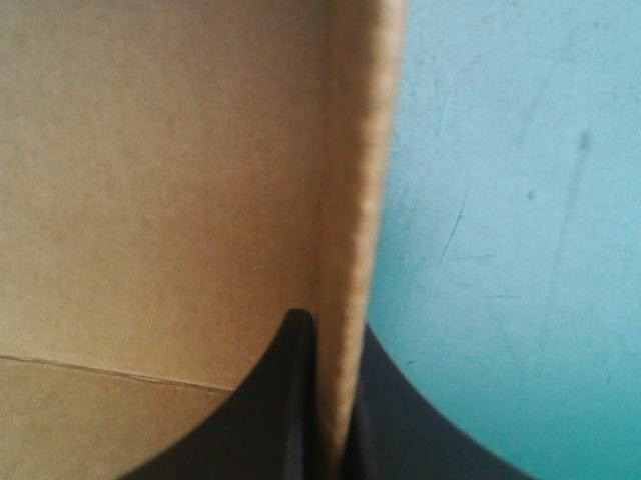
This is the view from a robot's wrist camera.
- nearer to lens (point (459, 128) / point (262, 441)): point (262, 441)
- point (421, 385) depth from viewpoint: 26.7 cm
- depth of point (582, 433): 26.5 cm
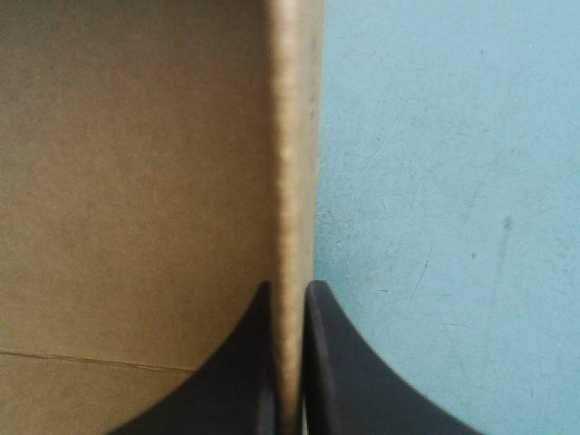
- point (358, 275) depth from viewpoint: 34.6 cm
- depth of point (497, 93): 37.6 cm
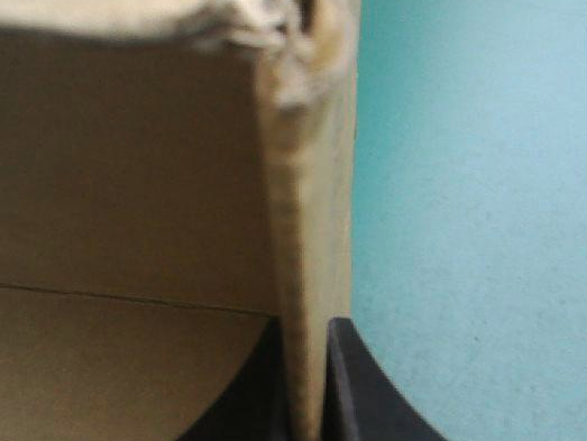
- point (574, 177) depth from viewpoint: 31.4 cm
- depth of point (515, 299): 28.0 cm
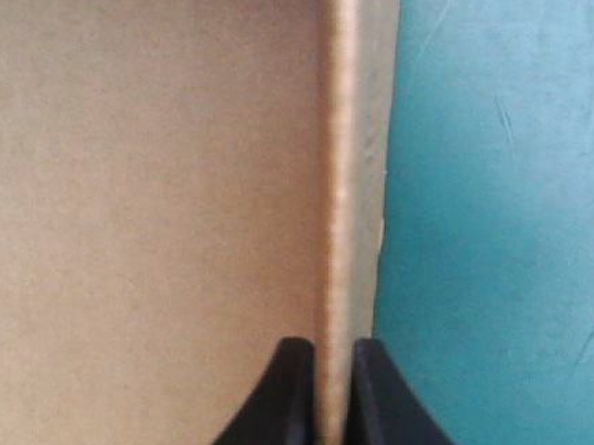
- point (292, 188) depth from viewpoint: 18.8 cm
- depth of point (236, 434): 8.7 cm
